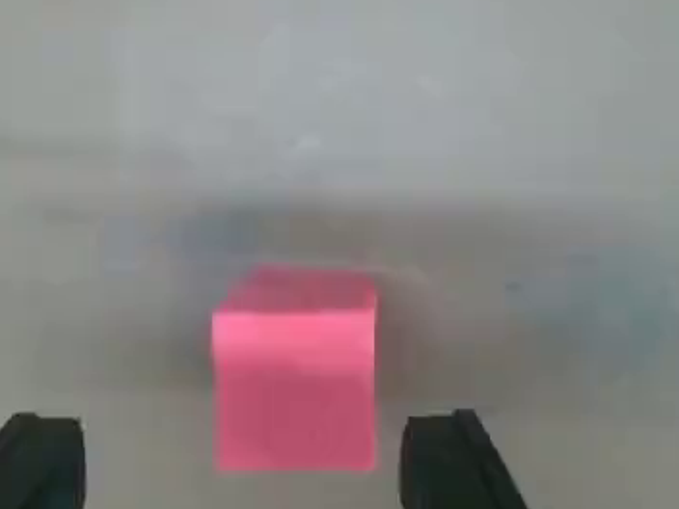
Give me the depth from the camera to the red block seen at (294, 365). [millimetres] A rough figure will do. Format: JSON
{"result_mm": 275}

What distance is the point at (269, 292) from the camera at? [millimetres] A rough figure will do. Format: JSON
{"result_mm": 324}

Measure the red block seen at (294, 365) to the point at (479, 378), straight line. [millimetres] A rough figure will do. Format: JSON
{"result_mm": 159}

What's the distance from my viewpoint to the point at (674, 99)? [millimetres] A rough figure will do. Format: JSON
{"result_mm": 385}

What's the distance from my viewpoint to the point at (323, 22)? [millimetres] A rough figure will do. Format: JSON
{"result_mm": 377}

